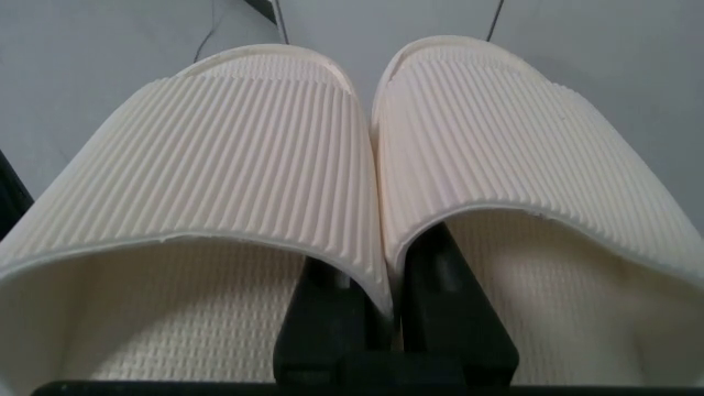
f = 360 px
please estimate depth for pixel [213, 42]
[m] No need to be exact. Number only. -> 1.12
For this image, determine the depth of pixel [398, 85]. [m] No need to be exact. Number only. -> 0.15
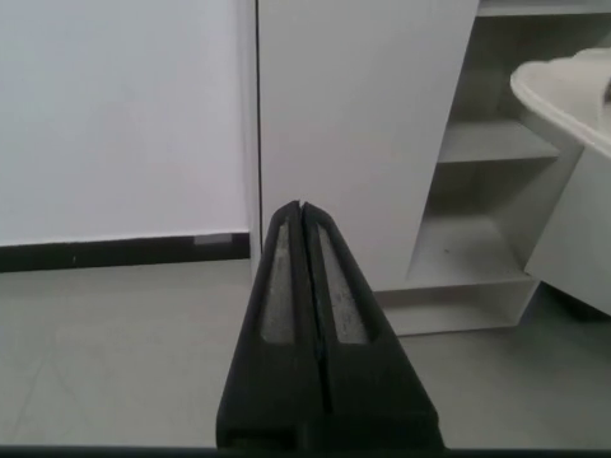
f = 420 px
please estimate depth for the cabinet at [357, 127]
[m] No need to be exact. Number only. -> 0.60
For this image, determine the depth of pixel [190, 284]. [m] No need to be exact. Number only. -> 0.94
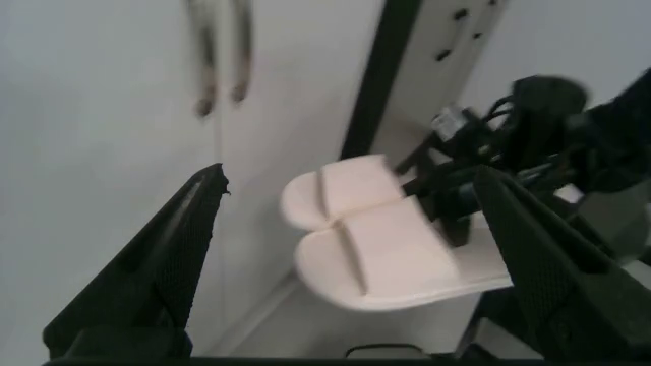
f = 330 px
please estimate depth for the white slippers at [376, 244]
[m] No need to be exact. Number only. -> 0.28
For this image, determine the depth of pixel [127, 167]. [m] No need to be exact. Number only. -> 0.28
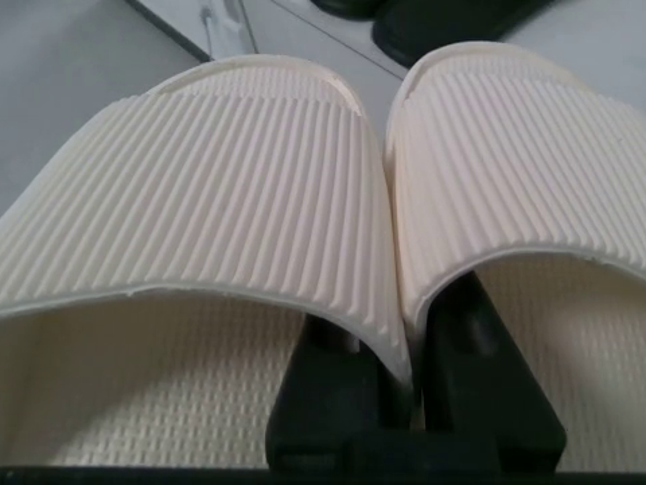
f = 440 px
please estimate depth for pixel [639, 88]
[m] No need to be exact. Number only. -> 0.30
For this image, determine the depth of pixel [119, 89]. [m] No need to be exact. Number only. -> 1.53
